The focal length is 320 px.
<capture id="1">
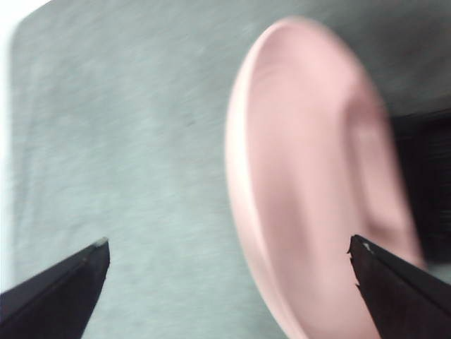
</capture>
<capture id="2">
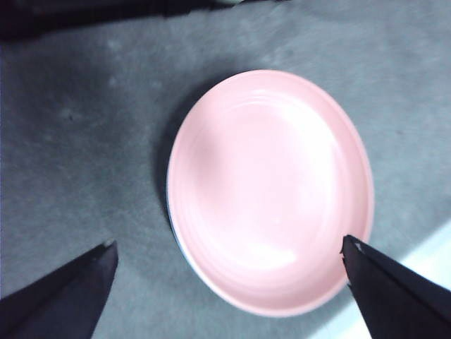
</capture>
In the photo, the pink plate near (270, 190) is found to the right of the gripper.
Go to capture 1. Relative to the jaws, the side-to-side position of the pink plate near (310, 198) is 5 centimetres right.
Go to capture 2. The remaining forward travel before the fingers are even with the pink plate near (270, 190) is 16 centimetres.
